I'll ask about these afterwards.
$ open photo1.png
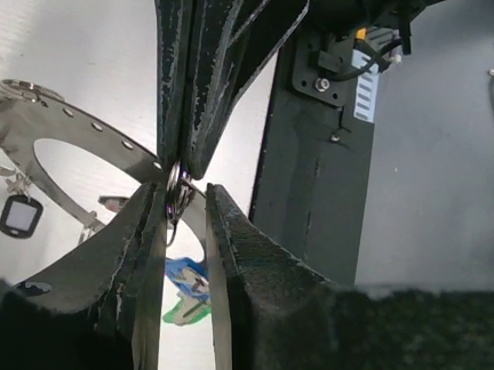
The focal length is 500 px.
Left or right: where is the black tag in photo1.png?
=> Left.
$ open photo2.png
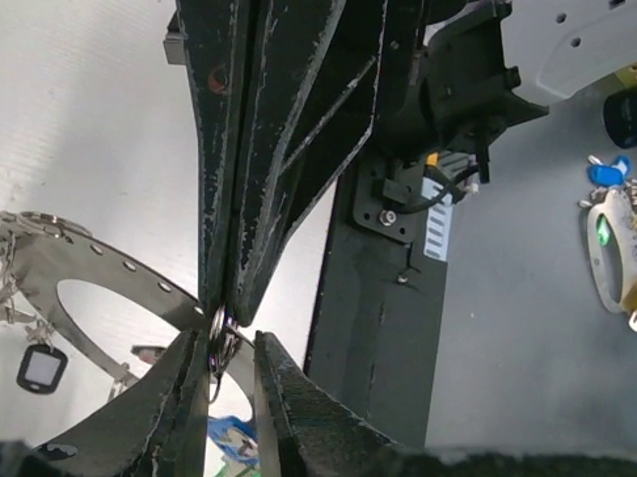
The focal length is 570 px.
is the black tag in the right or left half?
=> Left.
